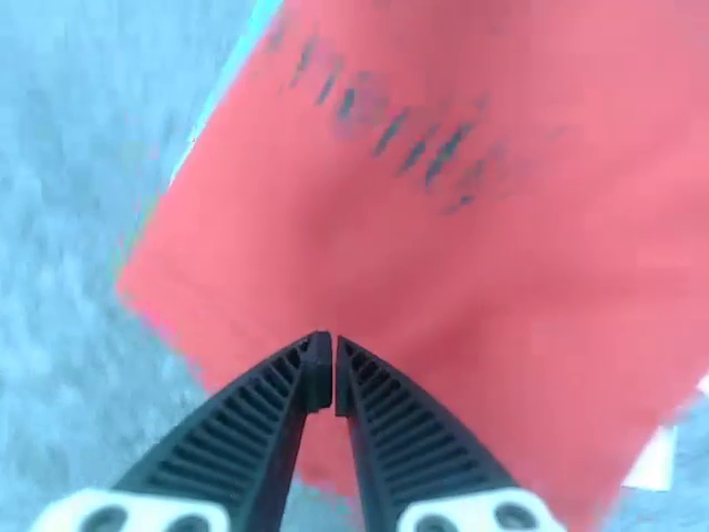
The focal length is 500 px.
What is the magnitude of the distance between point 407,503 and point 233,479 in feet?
0.10

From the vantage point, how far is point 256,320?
197mm

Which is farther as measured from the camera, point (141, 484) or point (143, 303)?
point (143, 303)

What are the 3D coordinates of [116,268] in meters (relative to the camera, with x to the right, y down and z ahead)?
(-0.100, 0.001, 0.201)

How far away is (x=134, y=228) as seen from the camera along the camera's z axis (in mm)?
200

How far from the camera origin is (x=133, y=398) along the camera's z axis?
20.4cm

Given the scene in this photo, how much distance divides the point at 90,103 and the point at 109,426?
13.0 centimetres

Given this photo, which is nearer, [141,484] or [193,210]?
[141,484]

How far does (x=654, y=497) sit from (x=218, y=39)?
0.835ft

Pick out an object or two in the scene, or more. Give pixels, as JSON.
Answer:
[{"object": "red shirt", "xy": [443, 222]}]

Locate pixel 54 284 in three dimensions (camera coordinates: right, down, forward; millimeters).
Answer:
(-125, 7, 202)

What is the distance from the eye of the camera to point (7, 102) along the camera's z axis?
0.652ft

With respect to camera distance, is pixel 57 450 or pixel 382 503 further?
pixel 57 450

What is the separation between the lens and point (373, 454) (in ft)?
0.30

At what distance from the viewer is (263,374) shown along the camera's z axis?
0.374ft

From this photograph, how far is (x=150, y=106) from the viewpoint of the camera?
0.20 m

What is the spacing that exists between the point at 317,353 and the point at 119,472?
135 millimetres

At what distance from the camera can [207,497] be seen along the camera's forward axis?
80 millimetres
